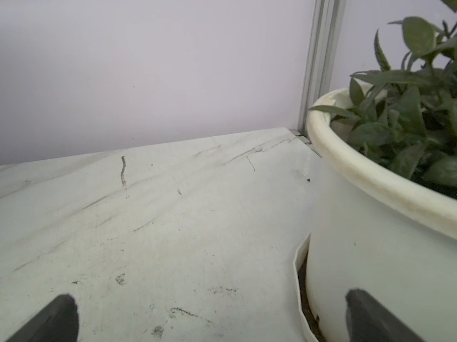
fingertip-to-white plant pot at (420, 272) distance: 10 cm.
